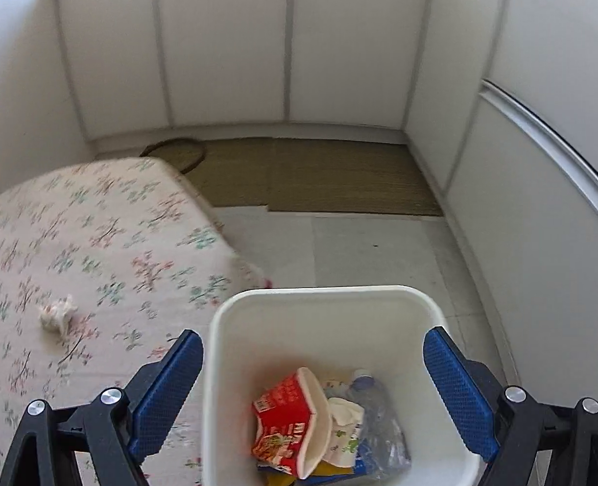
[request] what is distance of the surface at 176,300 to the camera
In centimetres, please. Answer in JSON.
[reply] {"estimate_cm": 28.3}
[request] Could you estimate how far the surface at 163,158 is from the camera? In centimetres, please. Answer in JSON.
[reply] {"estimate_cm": 95.2}
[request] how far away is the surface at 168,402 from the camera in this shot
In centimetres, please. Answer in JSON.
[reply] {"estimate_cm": 7.6}
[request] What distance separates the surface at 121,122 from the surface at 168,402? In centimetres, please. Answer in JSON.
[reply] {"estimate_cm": 114.0}
